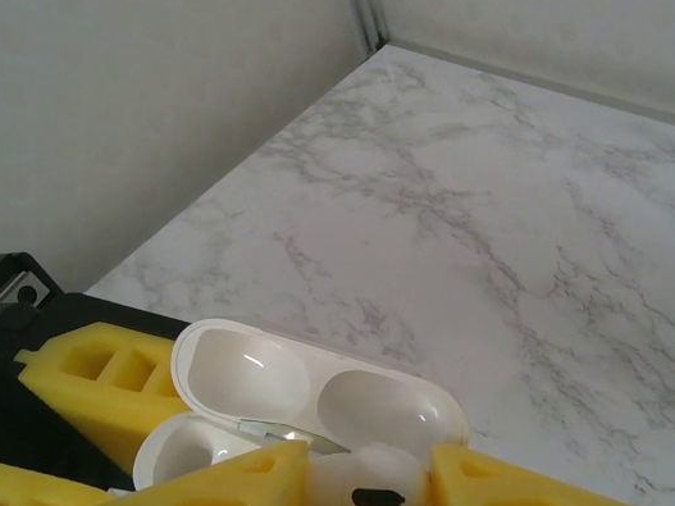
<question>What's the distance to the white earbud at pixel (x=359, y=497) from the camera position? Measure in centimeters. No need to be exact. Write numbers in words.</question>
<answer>eight centimetres</answer>
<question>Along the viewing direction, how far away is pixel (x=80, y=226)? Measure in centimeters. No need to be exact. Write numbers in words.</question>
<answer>sixty-three centimetres</answer>
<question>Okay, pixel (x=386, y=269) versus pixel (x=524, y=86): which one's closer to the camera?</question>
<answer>pixel (x=386, y=269)</answer>
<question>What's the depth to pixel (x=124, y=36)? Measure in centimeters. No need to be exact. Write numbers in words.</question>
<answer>fifty-seven centimetres</answer>
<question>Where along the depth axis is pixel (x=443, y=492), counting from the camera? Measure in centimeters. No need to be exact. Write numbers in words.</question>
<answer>seven centimetres</answer>
